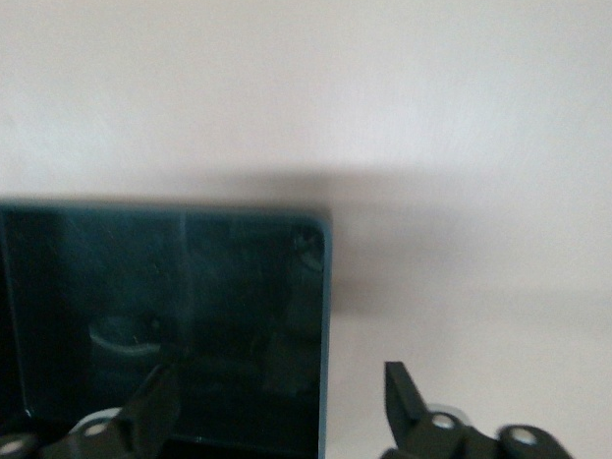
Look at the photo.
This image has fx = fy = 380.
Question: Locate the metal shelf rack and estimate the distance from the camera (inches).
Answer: Not found.

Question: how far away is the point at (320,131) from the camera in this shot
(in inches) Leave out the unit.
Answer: 11.2

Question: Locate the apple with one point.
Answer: Not in frame.

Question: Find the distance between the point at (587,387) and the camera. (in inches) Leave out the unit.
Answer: 11.2

